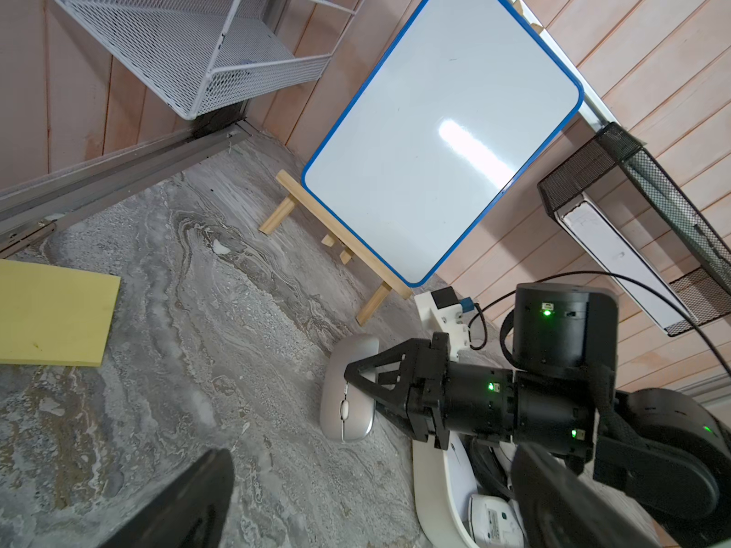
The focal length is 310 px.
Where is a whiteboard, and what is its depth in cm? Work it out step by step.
Location: (468, 96)
Endpoints: (374, 69), (508, 188)
Span in the image = √((508 - 374)² + (188 - 69)²) = 179 px
Actual span ≈ 20.6 cm
Depth = focal length · actual span / span in the image = 310 · 20.6 / 179 = 35.7 cm
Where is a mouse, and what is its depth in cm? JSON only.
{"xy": [345, 404], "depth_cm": 29.2}
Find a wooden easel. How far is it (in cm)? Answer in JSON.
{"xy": [299, 198], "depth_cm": 38.2}
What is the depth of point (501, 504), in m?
0.36
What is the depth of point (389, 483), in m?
0.33
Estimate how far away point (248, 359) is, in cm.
31.4
